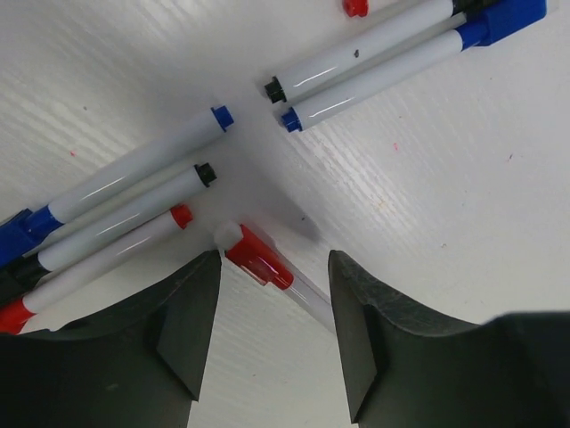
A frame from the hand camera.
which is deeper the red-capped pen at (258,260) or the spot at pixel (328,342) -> In this photo, of the red-capped pen at (258,260) and the spot at pixel (328,342), the more distant one is the spot at pixel (328,342).
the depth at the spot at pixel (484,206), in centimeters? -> Seen from the camera, the spot at pixel (484,206) lies at a depth of 16.9 cm.
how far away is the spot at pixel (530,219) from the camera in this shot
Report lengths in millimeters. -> The estimated depth of the spot at pixel (530,219) from the camera is 179 mm.
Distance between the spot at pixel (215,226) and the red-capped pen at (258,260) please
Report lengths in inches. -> The segment joining the spot at pixel (215,226) and the red-capped pen at (258,260) has a length of 0.9 in.
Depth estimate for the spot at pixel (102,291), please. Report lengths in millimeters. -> The z-distance from the camera to the spot at pixel (102,291) is 145 mm.
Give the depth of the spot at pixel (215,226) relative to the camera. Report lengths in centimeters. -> Looking through the camera, the spot at pixel (215,226) is about 14.4 cm away.
